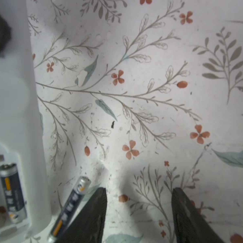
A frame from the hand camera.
Query: Could you tell me the side and height adjustment to line the gripper up with the seated battery near x=12, y=193?
Result: Left: 8.3 centimetres; up: 0.5 centimetres
Query: If the end effector should aim straight at the loose battery near x=70, y=208, what in-plane move is needed?
Result: Left: 5.0 centimetres; down: 1.4 centimetres
